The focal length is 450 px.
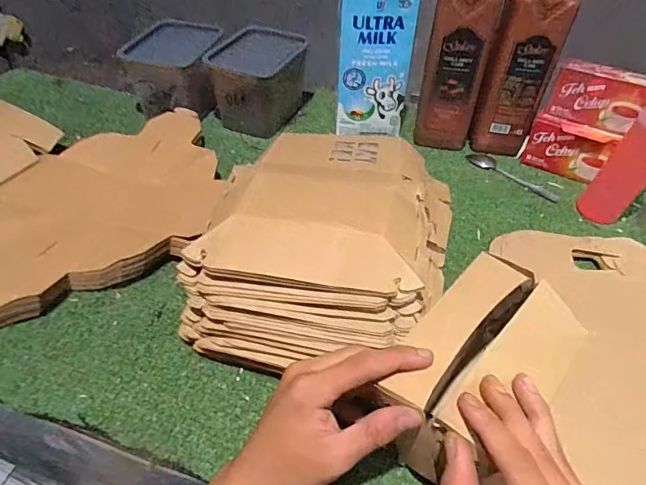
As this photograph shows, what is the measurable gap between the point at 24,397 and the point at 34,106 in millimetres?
515

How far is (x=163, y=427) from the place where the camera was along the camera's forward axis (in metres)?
0.355

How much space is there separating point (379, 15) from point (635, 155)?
1.090ft

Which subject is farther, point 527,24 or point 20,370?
point 527,24

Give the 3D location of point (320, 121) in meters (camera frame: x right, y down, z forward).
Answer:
(-0.003, -0.186, 0.695)

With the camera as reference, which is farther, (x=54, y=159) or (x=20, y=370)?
(x=54, y=159)

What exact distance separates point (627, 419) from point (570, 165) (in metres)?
0.347

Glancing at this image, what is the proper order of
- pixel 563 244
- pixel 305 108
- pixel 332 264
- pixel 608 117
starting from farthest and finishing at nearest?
pixel 305 108 → pixel 608 117 → pixel 563 244 → pixel 332 264

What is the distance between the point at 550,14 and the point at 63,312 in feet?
1.996

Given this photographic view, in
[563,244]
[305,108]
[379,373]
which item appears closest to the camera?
[379,373]

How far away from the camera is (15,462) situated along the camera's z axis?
126.9 cm

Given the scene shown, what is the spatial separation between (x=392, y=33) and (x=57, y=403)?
53.4 cm

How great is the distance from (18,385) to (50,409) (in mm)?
42

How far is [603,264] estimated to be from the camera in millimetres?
482

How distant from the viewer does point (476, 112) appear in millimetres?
613

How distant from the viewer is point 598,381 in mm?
377

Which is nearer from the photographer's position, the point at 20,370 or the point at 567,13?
the point at 20,370

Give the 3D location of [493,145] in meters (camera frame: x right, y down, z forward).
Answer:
(0.239, -0.136, 0.633)

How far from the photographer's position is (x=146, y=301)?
0.447m

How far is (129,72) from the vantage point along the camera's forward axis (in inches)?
24.99

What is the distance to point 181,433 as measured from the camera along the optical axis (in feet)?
1.156

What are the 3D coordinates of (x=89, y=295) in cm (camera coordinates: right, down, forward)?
(-23.4, 5.3, 45.2)

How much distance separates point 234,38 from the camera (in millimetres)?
665
